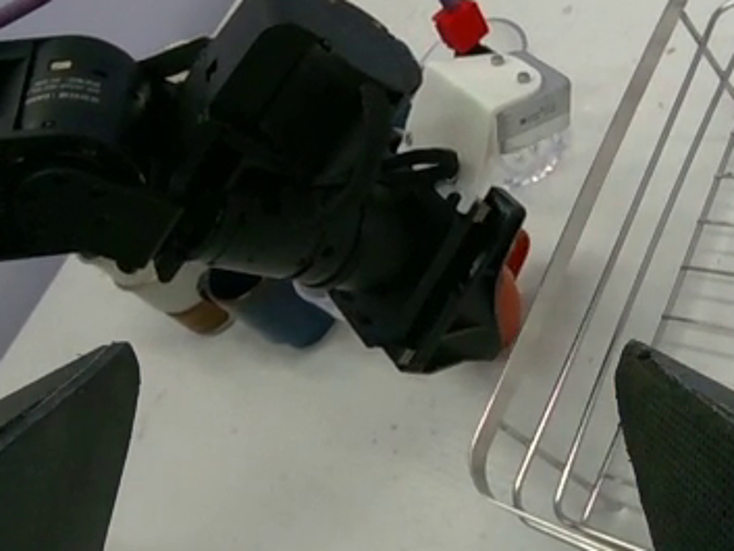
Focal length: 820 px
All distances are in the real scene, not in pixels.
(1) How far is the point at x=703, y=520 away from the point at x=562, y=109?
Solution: Roughly 273 mm.
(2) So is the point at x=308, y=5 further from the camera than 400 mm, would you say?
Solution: No.
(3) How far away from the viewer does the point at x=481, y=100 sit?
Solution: Roughly 342 mm.
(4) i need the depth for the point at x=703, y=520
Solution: Roughly 109 mm.
